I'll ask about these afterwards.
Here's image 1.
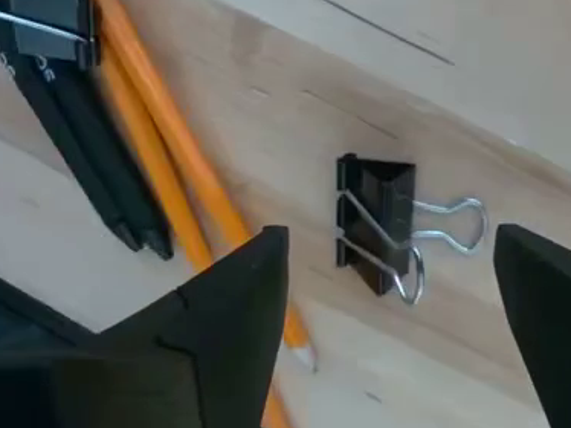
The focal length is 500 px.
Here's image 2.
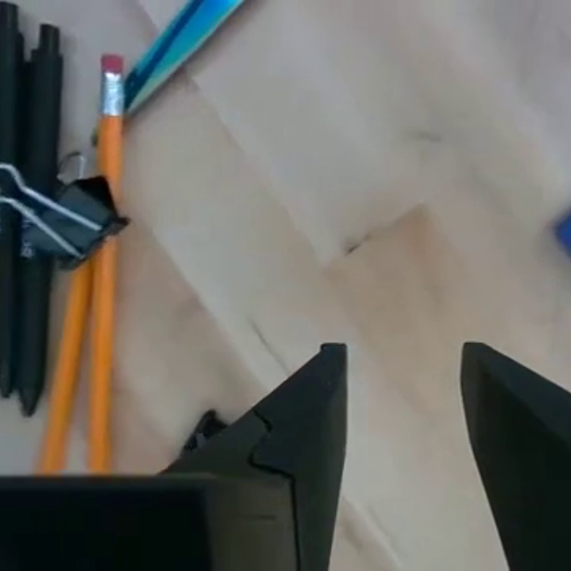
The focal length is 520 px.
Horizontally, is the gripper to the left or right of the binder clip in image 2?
Right
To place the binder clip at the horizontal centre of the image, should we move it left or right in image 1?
Left
